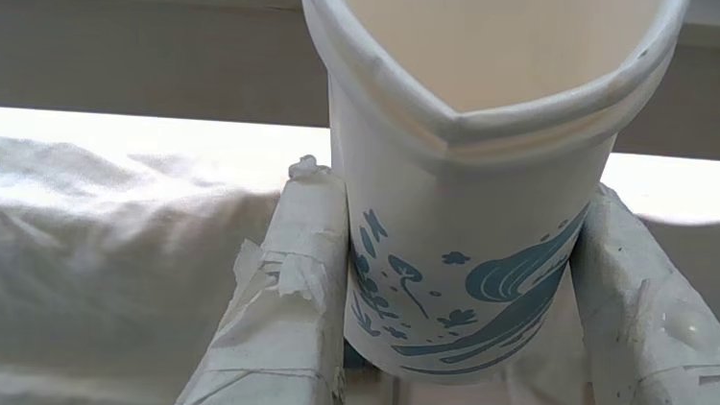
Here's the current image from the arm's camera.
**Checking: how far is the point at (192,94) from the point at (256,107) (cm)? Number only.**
4.6

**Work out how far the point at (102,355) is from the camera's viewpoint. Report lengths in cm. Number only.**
75.2

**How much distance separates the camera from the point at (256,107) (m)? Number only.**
0.462

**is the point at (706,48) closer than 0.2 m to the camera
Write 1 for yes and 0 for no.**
0

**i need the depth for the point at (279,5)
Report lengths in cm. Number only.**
40.5

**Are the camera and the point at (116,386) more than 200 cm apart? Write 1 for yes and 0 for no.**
0

